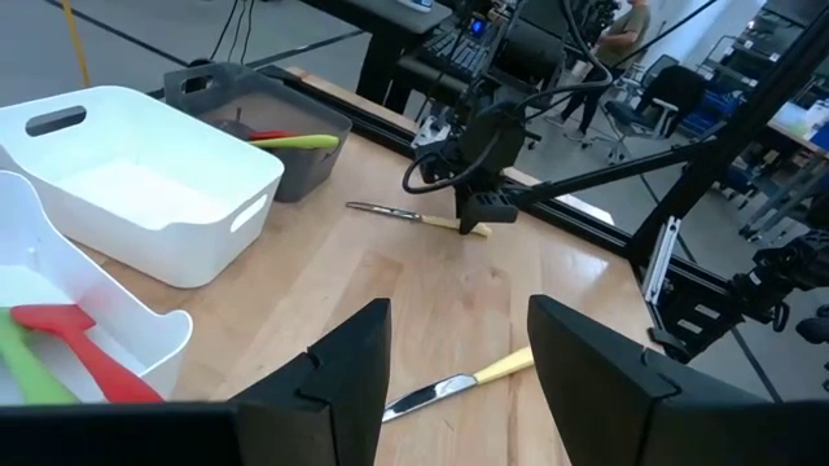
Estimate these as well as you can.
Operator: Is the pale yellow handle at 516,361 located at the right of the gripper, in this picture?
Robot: yep
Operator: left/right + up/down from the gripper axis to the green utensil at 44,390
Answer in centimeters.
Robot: left 18.0 cm, down 7.4 cm
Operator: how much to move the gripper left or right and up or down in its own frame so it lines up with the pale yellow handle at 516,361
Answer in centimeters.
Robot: right 8.8 cm, down 20.5 cm
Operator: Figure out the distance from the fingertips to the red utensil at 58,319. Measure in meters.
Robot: 0.280 m
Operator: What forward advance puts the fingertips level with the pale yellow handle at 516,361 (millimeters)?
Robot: 256 mm
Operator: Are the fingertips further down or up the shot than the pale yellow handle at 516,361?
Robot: up
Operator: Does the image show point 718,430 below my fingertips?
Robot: yep
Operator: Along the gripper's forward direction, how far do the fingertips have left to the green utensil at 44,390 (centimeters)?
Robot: 5.6 cm
